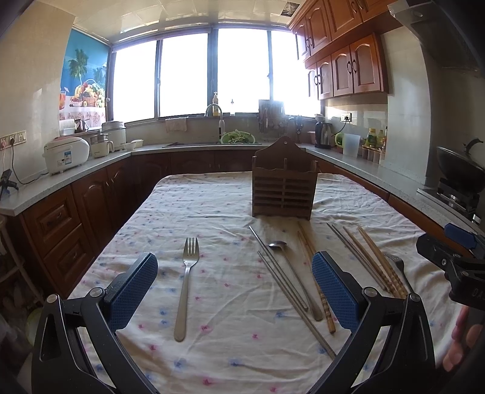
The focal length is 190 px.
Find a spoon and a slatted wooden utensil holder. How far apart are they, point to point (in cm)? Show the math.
Spoon: pixel (317, 313), depth: about 18.7 cm
Slatted wooden utensil holder: pixel (285, 173), depth: about 39.1 cm
Gap across the image: about 20.1 cm
Depth gap = 39.1 - 18.7 = 20.4 cm
Total distance = sqrt(gap across the image^2 + depth gap^2) = sqrt(20.1^2 + 20.4^2) = 28.6 cm
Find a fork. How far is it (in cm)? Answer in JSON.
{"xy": [191, 249], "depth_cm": 31.5}
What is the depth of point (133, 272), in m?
0.08
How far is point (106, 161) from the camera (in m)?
1.04
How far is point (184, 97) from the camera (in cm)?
188.7
